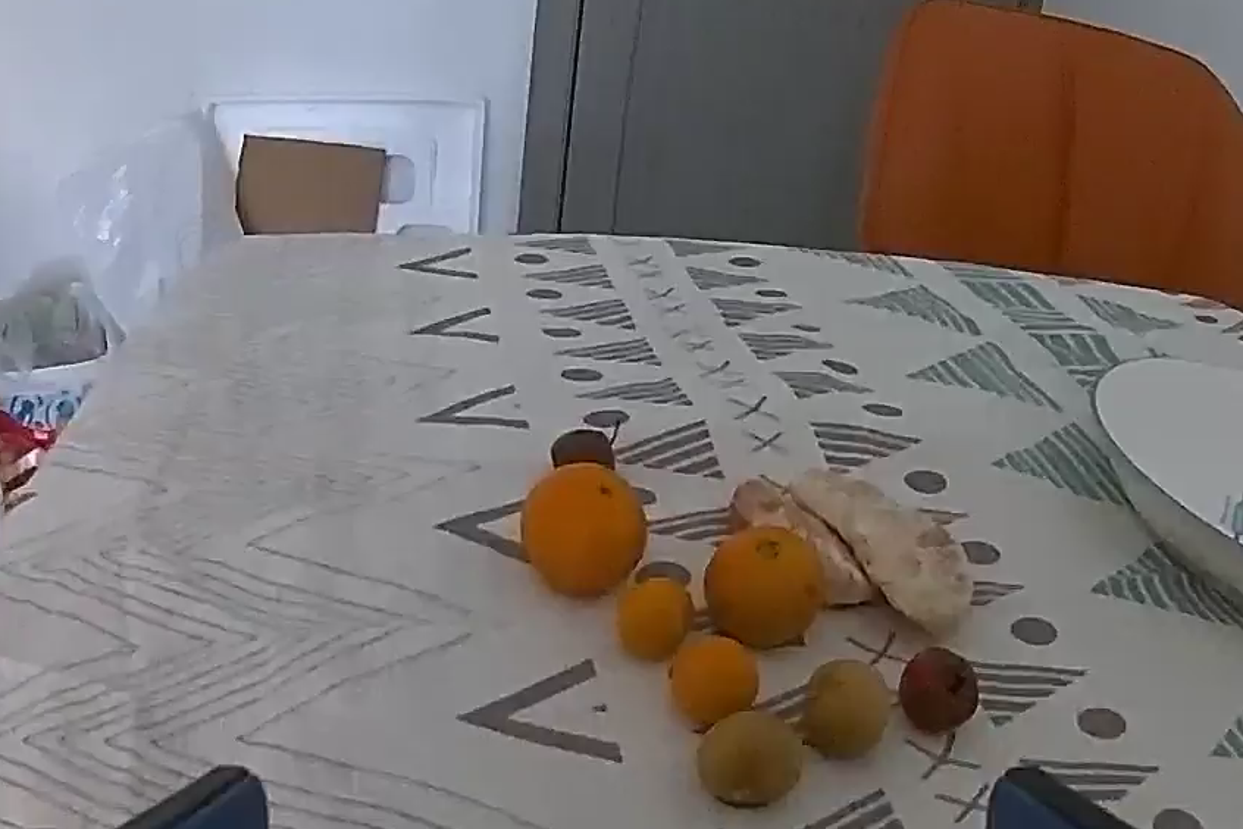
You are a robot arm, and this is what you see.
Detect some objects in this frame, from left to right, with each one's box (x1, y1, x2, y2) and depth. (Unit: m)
white plastic bag: [57, 112, 242, 331], 1.512 m
brown cardboard piece: [237, 135, 386, 234], 1.676 m
orange fruit: [520, 463, 646, 598], 0.344 m
orange fruit: [616, 578, 692, 661], 0.330 m
orange fruit: [669, 635, 760, 731], 0.310 m
orange fruit: [702, 526, 823, 650], 0.335 m
green round fruit: [799, 658, 892, 758], 0.302 m
dark red round fruit: [898, 647, 979, 735], 0.313 m

